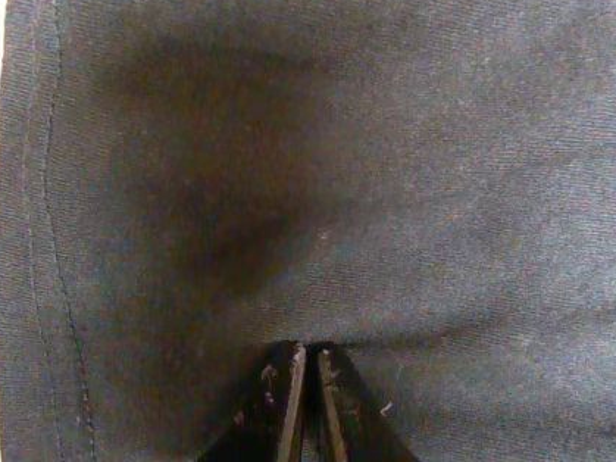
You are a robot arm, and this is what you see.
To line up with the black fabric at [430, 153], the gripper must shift right.
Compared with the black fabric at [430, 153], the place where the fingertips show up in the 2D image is lower.
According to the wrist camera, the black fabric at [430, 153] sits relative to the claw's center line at 36 mm up.
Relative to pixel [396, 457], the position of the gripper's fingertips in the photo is higher.
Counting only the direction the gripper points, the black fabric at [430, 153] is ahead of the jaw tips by 24 mm.
